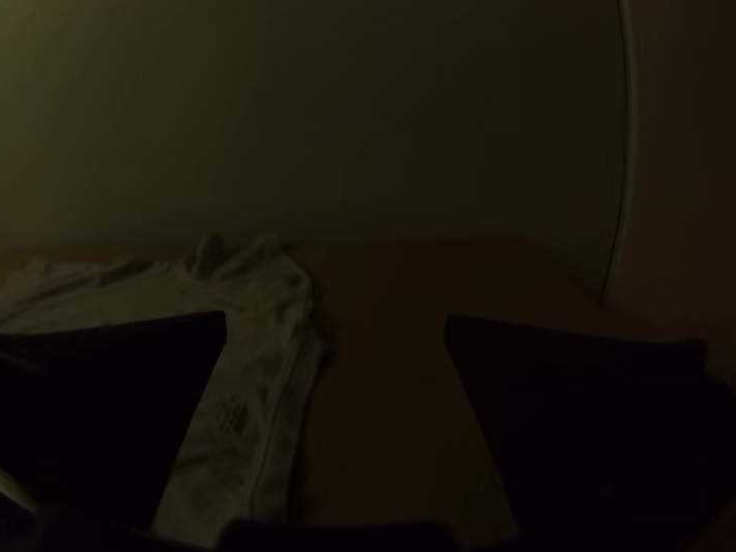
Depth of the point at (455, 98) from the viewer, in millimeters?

Depth: 492 mm.

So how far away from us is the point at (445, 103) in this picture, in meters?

0.50 m.

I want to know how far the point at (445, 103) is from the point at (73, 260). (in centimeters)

Around 75 cm.

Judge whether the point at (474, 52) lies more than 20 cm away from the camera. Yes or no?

Yes.

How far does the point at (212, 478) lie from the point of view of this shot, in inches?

It's about 7 in away.

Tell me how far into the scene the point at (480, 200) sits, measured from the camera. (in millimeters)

It's roughly 571 mm from the lens.

